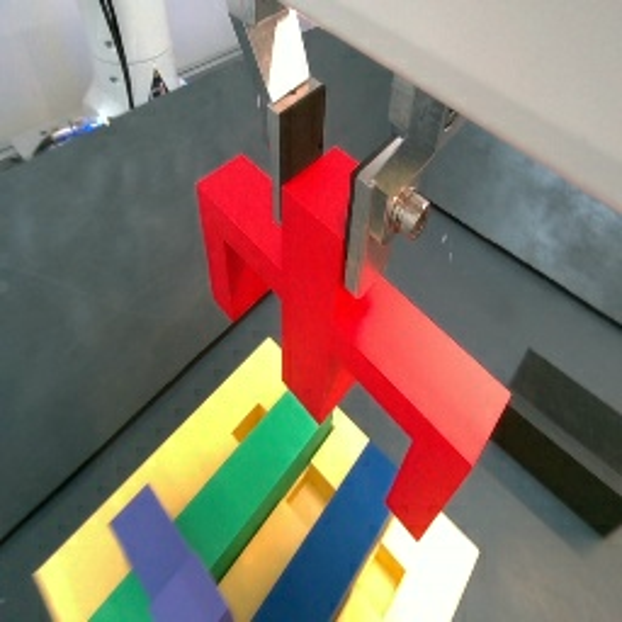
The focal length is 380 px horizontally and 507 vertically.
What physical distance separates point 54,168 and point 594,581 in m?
0.560

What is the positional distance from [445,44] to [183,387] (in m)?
0.396

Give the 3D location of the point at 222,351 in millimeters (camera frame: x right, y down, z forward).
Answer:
(-95, 33, 444)

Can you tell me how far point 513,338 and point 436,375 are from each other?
388 mm

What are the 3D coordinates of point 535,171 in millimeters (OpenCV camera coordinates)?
(331, -152, 538)

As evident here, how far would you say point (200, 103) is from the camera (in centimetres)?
44.2

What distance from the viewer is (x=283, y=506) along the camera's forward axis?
29.9 cm

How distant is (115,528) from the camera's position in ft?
0.799

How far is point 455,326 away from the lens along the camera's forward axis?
479mm

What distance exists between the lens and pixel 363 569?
0.941 feet

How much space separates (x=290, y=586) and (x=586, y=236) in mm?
511

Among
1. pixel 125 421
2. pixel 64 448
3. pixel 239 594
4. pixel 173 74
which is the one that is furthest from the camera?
pixel 173 74

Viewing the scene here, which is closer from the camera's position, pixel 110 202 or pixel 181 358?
pixel 110 202

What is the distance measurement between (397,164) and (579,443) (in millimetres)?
400

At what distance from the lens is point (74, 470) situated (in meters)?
0.354

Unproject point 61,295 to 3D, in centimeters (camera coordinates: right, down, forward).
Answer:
(-22.6, -1.3, 35.3)

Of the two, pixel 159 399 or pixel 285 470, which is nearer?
pixel 285 470

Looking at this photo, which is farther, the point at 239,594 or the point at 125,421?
the point at 125,421

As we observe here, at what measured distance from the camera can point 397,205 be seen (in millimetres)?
112

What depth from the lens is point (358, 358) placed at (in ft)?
0.507

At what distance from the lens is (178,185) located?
0.423 m

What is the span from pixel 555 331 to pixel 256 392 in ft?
1.273

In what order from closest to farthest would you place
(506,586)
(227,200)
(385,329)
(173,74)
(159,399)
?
1. (385,329)
2. (227,200)
3. (506,586)
4. (159,399)
5. (173,74)
